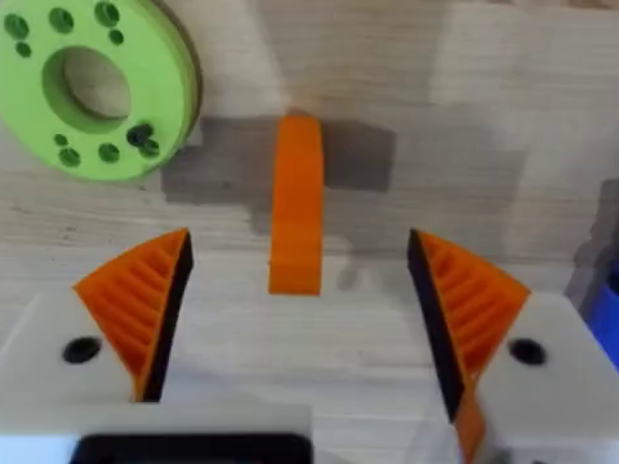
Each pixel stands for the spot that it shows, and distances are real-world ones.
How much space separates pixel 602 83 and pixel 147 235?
0.804 feet

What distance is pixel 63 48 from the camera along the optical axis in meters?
0.194

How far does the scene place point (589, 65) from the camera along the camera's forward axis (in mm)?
221

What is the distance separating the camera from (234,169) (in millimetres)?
245

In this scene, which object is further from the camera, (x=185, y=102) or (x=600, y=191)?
(x=600, y=191)

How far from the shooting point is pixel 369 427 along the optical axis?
1.190 ft

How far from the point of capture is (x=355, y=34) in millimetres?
211

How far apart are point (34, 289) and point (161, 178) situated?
11.6 centimetres

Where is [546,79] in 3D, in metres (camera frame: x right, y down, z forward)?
(0.112, -0.072, 0.224)

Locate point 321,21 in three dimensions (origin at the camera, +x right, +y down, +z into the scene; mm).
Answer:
(5, -94, 207)

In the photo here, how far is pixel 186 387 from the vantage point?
0.334 meters

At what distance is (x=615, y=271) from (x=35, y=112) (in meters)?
0.303

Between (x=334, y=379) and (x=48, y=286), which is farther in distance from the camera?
(x=334, y=379)

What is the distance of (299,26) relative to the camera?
0.208 m

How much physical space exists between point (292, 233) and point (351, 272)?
11.2 cm

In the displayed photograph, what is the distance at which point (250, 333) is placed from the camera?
30.7cm

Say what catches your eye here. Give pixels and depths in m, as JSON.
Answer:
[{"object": "green disc", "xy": [90, 84], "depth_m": 0.217}, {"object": "wedge", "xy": [295, 200], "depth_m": 0.181}]

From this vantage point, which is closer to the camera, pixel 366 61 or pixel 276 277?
pixel 276 277
